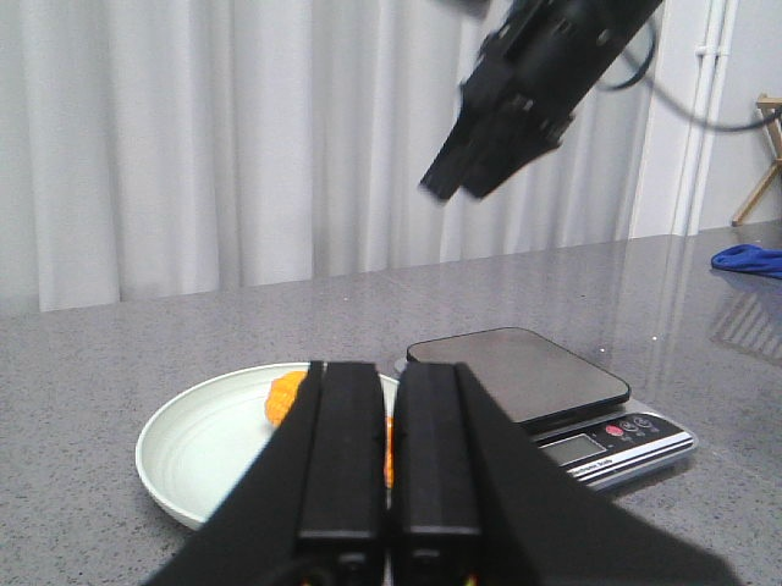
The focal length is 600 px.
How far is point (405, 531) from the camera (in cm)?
7.7
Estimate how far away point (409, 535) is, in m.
0.076
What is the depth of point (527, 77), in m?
0.355
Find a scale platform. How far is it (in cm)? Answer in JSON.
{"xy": [577, 408], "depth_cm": 43.2}
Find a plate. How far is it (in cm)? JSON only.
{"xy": [197, 446], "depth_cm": 41.7}
